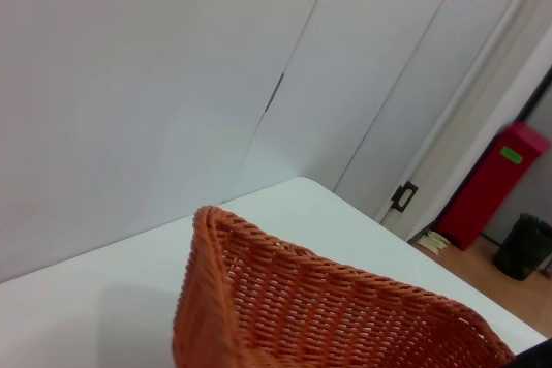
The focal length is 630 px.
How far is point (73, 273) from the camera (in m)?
0.515
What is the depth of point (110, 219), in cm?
54.4
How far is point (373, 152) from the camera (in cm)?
120.8
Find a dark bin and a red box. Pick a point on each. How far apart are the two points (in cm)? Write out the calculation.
Dark bin: pixel (530, 242), depth ~ 311.6 cm
Red box: pixel (497, 181), depth ~ 298.4 cm
Gap in the image plane ~ 35.6 cm
Depth gap = 311.6 - 298.4 = 13.2 cm
Distance = sqrt(gap in the image plane**2 + depth gap**2) = sqrt(35.6**2 + 13.2**2) = 38.0 cm
